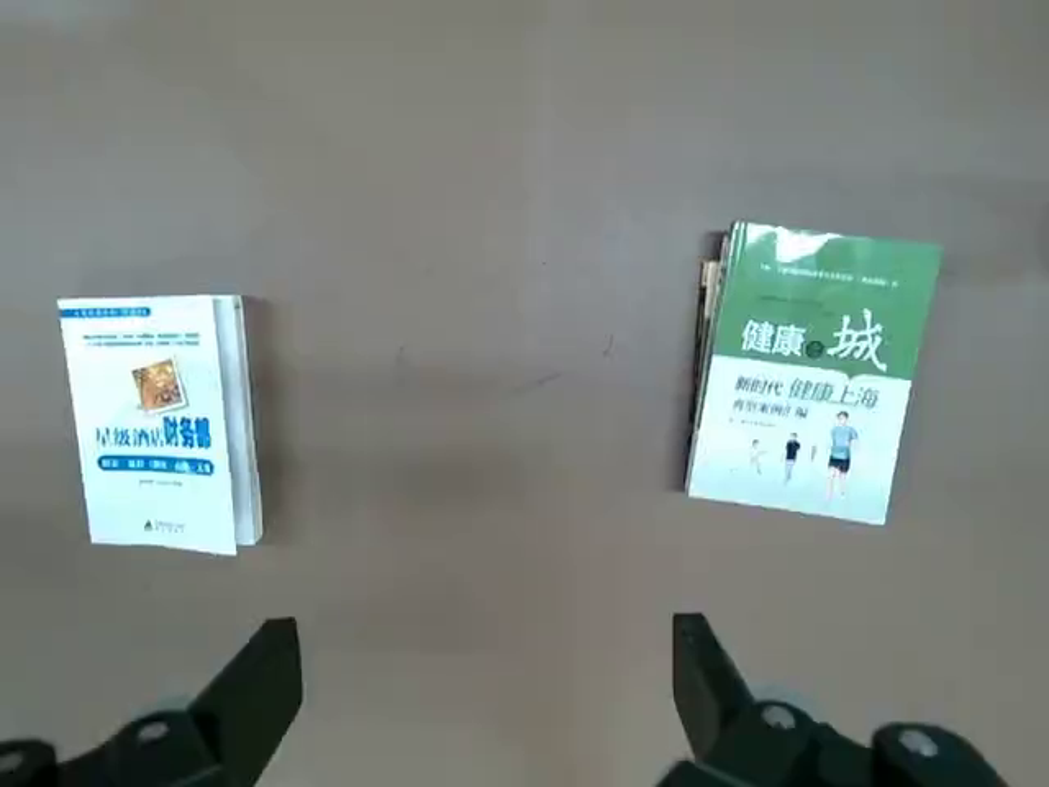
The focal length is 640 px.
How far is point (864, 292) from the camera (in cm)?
52.5
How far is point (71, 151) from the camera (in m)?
0.583
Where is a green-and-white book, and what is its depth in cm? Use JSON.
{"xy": [813, 368], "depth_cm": 53.7}
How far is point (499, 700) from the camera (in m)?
0.641
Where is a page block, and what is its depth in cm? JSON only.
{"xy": [241, 418], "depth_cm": 60.2}
